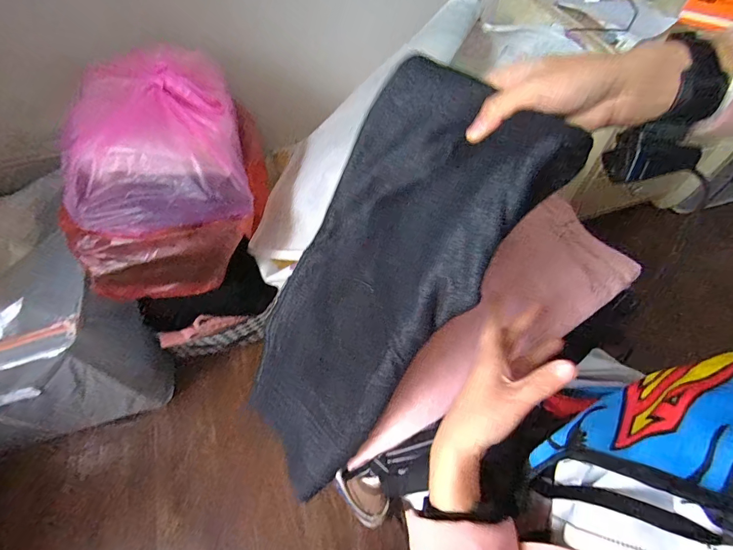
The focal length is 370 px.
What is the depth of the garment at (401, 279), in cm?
33.9
